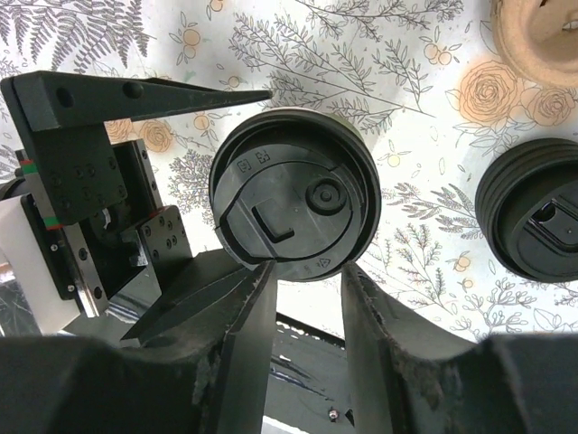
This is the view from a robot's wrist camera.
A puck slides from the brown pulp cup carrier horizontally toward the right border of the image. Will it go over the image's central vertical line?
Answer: no
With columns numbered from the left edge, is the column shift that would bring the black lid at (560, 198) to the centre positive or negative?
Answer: negative
